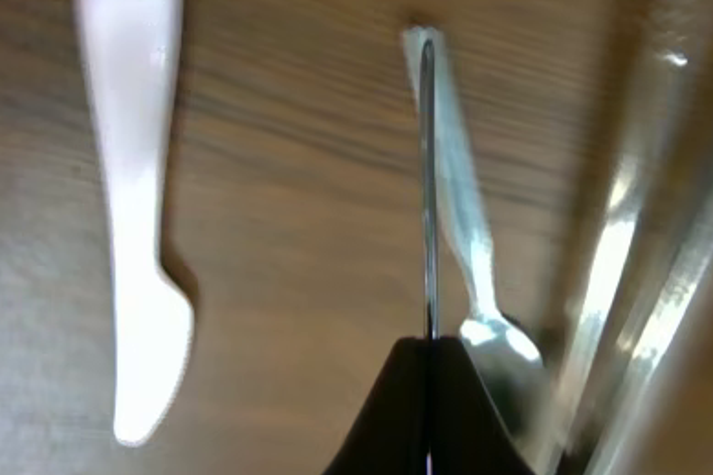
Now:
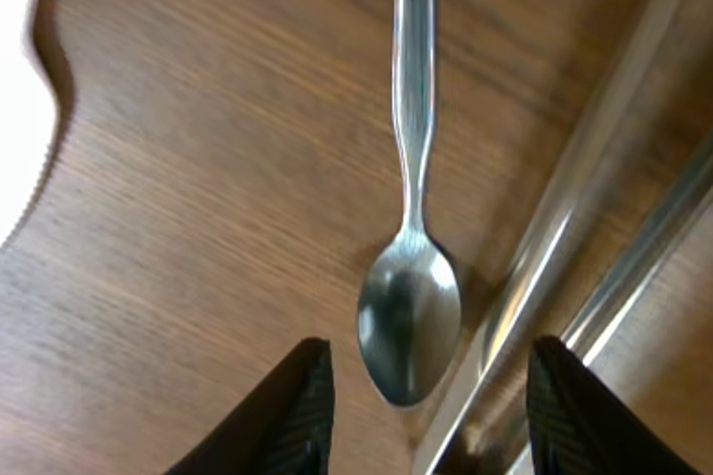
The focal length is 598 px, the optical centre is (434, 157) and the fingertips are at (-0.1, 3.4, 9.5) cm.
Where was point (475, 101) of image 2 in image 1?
[511, 214]
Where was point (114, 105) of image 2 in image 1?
[232, 290]
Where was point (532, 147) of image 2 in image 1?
[558, 233]
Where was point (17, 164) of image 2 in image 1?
[163, 352]
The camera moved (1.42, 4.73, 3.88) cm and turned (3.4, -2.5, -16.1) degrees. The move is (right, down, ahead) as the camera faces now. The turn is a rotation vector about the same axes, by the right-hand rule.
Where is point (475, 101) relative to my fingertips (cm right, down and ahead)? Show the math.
Same point in image 1: (511, 214)
Lens distortion: small
With the camera's turn undone = (511, 214) rotated by (-3.4, 2.5, 16.1) degrees = (514, 273)
Shift in y = 273 − 101 = 172 px
Pixels from centre = 273 − 157 = 116 px
Depth = (focal length × move down − pixels from centre × move ahead) / shift = (598 × 4.73 − 116 × 3.88) / 172 = (2828.54 − 450.08) / 172 = 2378.46 / 172 = 13.8 cm
Right of the camera = (x − centre x) × depth / focal length = (475 − 434) × 13.8 / 598 = 0.9 cm
Down from the camera = (y − centre y) × depth / focal length = (101 − 157) × 13.8 / 598 = -1.3 cm
From the fingertips = (right, down, depth) − fingertips = (0.9, -1.3, 13.8) − (-0.1, 3.4, 9.5) = (1.0, -4.7, 4.3) cm
Is that point where the fingertips would close? no
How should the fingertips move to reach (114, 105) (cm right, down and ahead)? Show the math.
Same point in image 1: (232, 290)
Lens distortion: small
With the camera's turn undone = (232, 290) rotated by (-3.4, 2.5, 16.1) degrees = (224, 267)
Shift in y = 267 − 105 = 162 px
Pixels from centre = 267 − 157 = 110 px
Depth = (focal length × move down − pixels from centre × move ahead) / shift = (598 × 4.73 − 110 × 3.88) / 162 = (2828.54 − 426.8) / 162 = 2401.74 / 162 = 14.8 cm
Right of the camera = (x − centre x) × depth / focal length = (114 − 434) × 14.8 / 598 = -7.9 cm
Down from the camera = (y − centre y) × depth / focal length = (105 − 157) × 14.8 / 598 = -1.3 cm
From the fingertips = (right, down, depth) − fingertips = (-7.9, -1.3, 14.8) − (-0.1, 3.4, 9.5) = (-7.8, -4.7, 5.3) cm
Is that point where the fingertips would close? no
